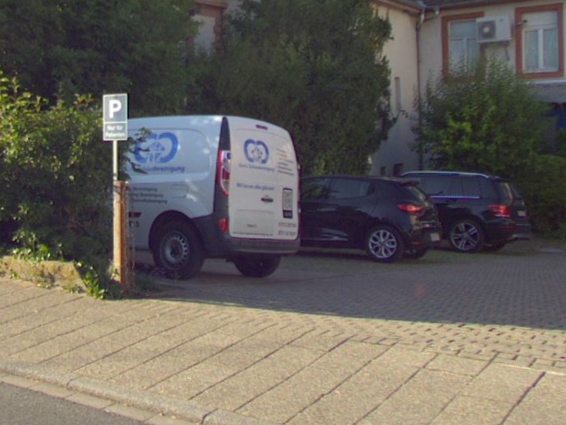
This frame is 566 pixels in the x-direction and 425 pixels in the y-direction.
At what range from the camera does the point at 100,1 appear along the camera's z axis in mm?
11617

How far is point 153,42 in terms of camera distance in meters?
12.4

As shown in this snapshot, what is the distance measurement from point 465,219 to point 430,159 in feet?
16.3

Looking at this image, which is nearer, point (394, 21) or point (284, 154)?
point (284, 154)

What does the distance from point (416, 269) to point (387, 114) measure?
12.6 meters

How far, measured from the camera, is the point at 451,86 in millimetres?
28102

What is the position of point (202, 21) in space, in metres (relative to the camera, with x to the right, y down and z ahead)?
(-1.29, -3.03, 13.33)

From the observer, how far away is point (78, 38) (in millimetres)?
12055

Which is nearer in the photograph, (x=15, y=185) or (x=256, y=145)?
(x=15, y=185)

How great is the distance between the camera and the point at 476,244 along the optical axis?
18.5 m

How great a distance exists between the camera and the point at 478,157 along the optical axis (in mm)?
22838

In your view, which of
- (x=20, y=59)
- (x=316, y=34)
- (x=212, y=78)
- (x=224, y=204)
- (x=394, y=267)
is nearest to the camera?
(x=224, y=204)

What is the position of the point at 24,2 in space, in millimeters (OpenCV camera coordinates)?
(-3556, -2847, 10807)

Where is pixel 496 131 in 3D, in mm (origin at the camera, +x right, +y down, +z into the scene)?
(5232, -2065, 22695)

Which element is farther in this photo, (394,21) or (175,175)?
(394,21)

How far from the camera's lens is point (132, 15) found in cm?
1172

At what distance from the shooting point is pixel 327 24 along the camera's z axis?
71.2 ft

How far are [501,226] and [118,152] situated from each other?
12.0 metres

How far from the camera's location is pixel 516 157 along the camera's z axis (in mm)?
22750

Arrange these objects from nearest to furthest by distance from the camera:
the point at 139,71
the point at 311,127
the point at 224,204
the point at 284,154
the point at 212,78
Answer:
the point at 224,204 → the point at 284,154 → the point at 139,71 → the point at 212,78 → the point at 311,127

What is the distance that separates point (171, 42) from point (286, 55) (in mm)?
7384

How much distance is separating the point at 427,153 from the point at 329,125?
9462mm

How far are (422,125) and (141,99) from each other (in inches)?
672
